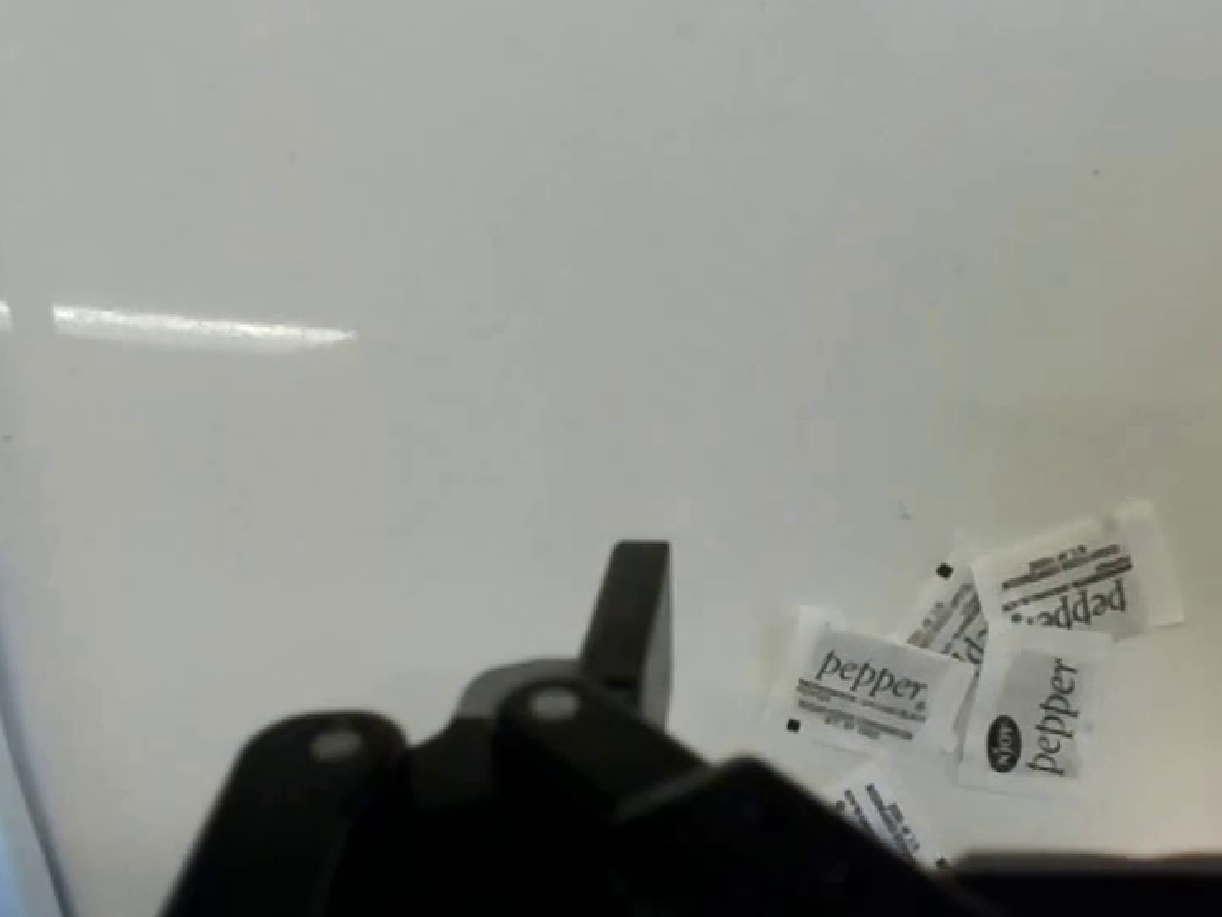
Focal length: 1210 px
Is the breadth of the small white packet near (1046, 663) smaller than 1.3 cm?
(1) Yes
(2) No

(2) No

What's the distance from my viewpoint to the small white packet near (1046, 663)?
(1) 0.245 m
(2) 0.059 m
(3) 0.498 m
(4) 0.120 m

(1) 0.245 m

